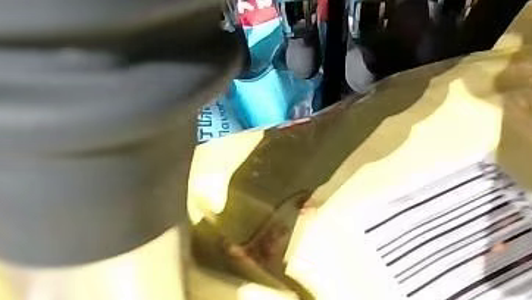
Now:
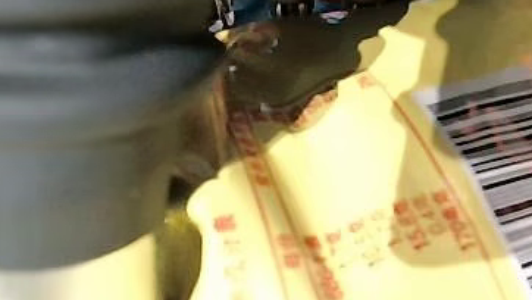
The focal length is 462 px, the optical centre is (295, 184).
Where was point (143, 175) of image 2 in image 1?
on the gripper
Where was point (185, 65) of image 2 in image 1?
on the gripper
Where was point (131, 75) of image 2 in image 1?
on the gripper
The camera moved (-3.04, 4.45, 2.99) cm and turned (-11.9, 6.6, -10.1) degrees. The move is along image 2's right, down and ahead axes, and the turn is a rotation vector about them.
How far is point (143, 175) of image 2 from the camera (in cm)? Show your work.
In image 1: it moves with the camera, so can't triangulate
Depth by eye ≈ 5.5 cm
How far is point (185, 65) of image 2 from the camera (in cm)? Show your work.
In image 1: it moves with the camera, so can't triangulate
Depth by eye ≈ 4.9 cm
